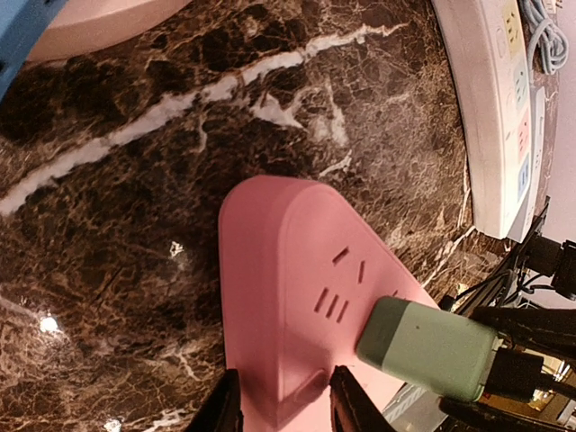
**To make the plug at (427, 346) bump the socket at (288, 270) by a sideways shove, should the shove go leftward or rightward, as the camera sees it?**
Leftward

**Seen from the camera, in which direction would pushing the plug at (427, 346) sideways never bring it nearer to the socket at (288, 270): left or right?**
Right

